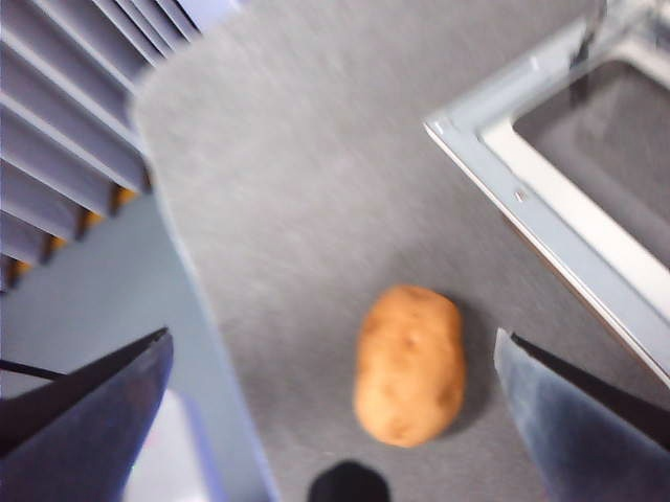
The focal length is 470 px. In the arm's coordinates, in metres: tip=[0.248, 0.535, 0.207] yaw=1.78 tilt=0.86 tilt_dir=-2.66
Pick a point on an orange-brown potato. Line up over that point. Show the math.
Orange-brown potato: at (410, 363)
Going straight down, the gripper lands at: (415, 406)
Error right in the picture ~ -0.001 m
Error up in the picture ~ 0.022 m
Picture right, in the arm's axes = (cos(yaw), sin(yaw)) = (cos(1.78), sin(1.78)) = (-0.208, 0.978)
Picture up, in the arm's axes = (-sin(yaw), cos(yaw)) = (-0.978, -0.208)
Move = error right * picture right + error up * picture up = -0.001 * (-0.208, 0.978) + 0.022 * (-0.978, -0.208) = (-0.021, -0.006) m
Target = tip + move = (0.248, 0.535) + (-0.021, -0.006) = (0.227, 0.529) m
Length of the move = sqrt((-0.021)**2 + (-0.006)**2) = 0.022 m
Lined up already (within 0.02 m)? 0.022 >= 0.02, so no
